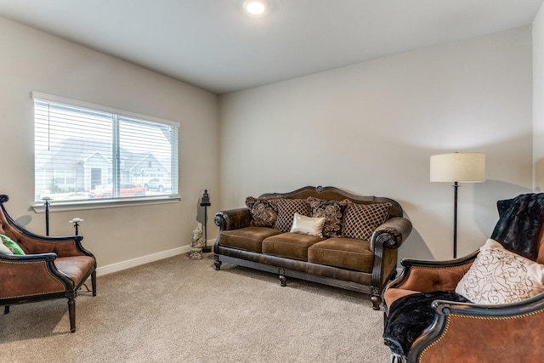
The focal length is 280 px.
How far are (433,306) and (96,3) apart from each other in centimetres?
331

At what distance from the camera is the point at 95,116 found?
338cm

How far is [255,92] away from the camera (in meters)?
4.62

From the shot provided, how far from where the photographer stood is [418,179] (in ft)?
10.8

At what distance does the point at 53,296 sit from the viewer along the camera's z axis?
2.07 meters

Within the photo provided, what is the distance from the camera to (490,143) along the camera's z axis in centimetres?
292

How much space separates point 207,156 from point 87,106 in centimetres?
195

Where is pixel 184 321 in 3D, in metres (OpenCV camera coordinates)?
(-0.71, 1.15, 2.27)

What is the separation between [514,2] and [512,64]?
66cm

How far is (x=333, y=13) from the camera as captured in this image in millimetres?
2553

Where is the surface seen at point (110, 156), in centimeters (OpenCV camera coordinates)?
(-207, -31, 354)

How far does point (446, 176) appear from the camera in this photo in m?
2.54

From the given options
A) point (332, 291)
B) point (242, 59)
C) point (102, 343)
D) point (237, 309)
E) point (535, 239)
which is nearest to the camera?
point (535, 239)

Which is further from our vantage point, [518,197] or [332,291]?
[332,291]

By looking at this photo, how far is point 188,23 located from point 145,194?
234cm

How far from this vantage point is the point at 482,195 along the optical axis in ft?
9.70

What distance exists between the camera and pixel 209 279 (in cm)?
324

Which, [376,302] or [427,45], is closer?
[376,302]

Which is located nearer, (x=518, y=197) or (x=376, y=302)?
(x=518, y=197)

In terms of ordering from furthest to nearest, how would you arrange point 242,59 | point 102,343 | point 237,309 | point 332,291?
1. point 242,59
2. point 332,291
3. point 237,309
4. point 102,343

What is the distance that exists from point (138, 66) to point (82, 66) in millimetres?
699

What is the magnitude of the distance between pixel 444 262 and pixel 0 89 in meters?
4.08

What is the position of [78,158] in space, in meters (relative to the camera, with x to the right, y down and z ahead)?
(-2.25, -0.27, 3.23)
